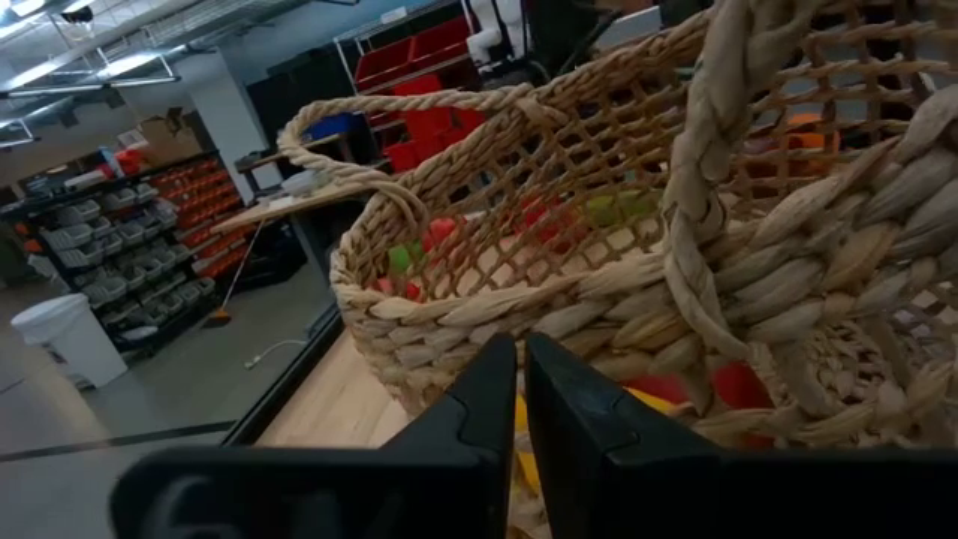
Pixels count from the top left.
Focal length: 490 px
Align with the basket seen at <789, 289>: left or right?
right
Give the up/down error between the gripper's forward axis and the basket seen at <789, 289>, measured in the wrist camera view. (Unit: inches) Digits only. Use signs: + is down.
-0.8
